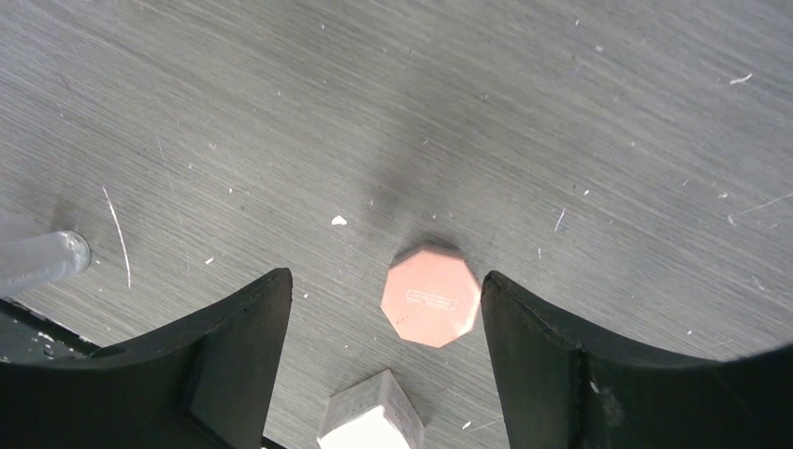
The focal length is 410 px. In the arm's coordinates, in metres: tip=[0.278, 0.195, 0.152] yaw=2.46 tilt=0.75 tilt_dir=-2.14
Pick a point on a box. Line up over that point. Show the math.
Box: at (370, 420)
Going straight down, the gripper lands at: (406, 229)
Offset right in the picture ~ -0.020 m
Offset up in the picture ~ -0.122 m
Picture right, in the arm's axes = (cos(yaw), sin(yaw)) = (cos(2.46), sin(2.46)) = (-0.777, 0.630)
Picture up, in the arm's axes = (-sin(yaw), cos(yaw)) = (-0.630, -0.777)
Move = offset right * picture right + offset up * picture up = -0.020 * (-0.777, 0.630) + (-0.122) * (-0.630, -0.777) = (0.092, 0.082) m
Goal = tip + move = (0.278, 0.195) + (0.092, 0.082) = (0.370, 0.277) m
Length of the move = sqrt(0.092**2 + 0.082**2) = 0.123 m
Already lined up (within 0.02 m)? 0.123 >= 0.02, so no
